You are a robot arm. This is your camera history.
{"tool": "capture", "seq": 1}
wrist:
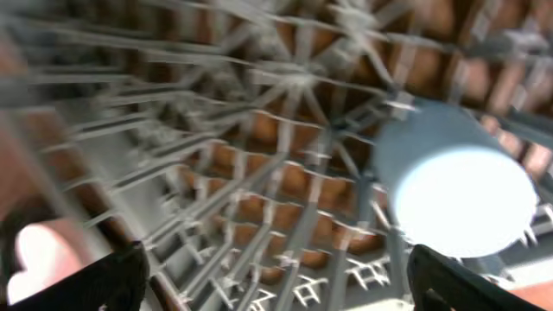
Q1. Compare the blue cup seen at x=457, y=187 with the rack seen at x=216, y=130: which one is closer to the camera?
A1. The blue cup, by the look of it.

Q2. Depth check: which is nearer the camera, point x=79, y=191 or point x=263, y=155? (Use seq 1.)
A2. Going with point x=263, y=155.

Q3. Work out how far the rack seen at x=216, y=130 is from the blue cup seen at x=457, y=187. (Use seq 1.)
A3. I'd say 0.205 m.

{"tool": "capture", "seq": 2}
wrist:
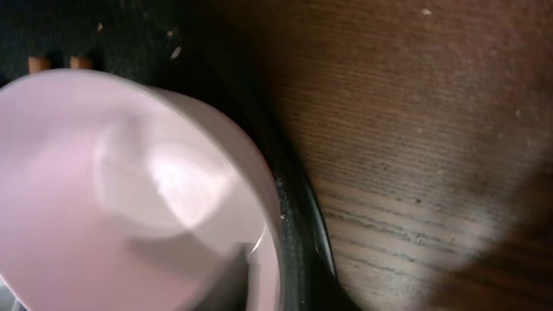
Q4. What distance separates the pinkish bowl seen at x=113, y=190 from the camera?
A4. About 0.138 m.

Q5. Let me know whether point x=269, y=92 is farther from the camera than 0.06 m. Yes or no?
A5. yes

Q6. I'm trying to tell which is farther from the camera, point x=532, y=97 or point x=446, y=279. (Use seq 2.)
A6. Point x=446, y=279 is the more distant one.

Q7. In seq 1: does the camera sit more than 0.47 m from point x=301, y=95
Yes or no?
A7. no

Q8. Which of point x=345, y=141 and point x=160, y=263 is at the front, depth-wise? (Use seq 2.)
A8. Point x=345, y=141, I think.

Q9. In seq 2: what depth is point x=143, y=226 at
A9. I'd say 0.143 m.

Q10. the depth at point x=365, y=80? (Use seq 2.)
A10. I'd say 0.111 m.

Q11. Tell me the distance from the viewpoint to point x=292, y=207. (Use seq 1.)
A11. It's 0.281 m away.

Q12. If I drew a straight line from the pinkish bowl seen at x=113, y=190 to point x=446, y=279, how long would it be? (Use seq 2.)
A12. approx 0.163 m

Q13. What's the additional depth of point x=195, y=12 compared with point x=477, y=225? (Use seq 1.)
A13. That's about 0.112 m.

